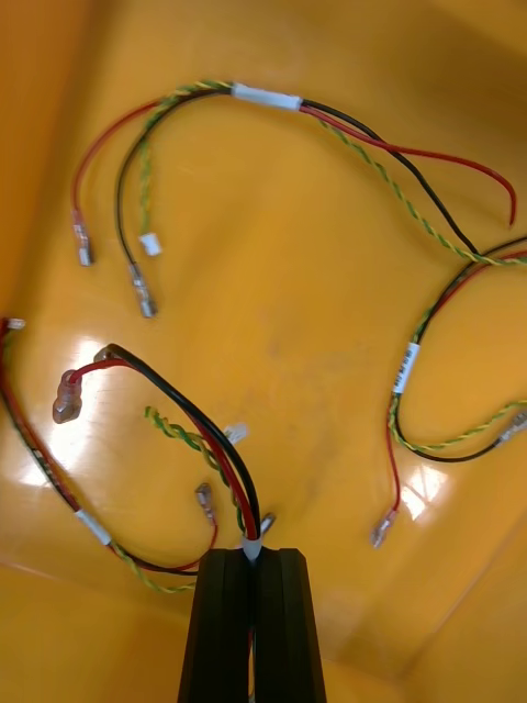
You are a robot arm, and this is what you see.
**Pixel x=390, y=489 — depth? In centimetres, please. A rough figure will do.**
21cm

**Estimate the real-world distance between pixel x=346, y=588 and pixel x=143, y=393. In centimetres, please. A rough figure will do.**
15cm

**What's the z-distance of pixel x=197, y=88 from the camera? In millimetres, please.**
155mm

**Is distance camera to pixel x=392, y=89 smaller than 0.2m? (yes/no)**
yes

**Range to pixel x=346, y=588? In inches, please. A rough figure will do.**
9in

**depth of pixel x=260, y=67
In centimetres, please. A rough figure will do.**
16cm

